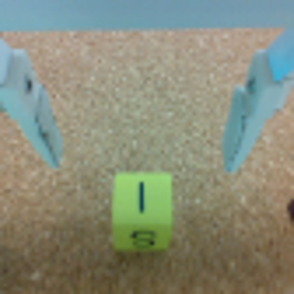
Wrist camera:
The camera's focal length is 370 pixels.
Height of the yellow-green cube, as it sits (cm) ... 4
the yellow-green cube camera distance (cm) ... 20
